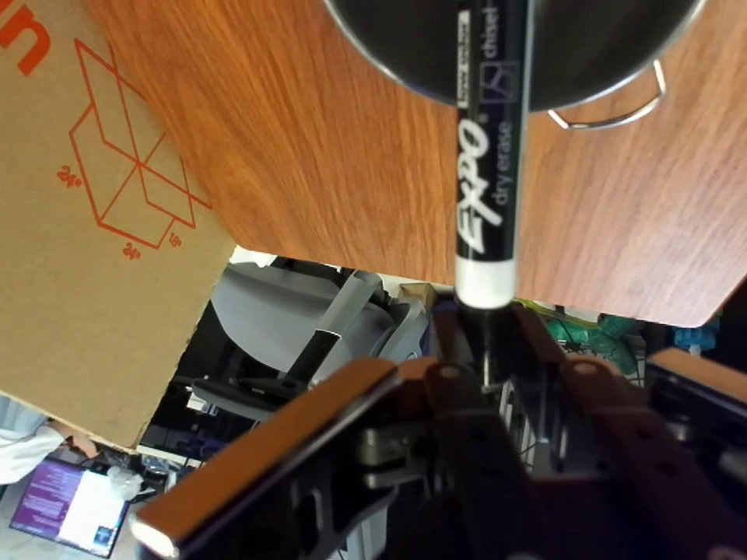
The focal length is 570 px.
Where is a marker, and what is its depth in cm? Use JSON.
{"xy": [483, 156], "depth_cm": 13.7}
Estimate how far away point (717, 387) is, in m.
0.114
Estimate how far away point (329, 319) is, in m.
1.189
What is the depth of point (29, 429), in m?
2.206
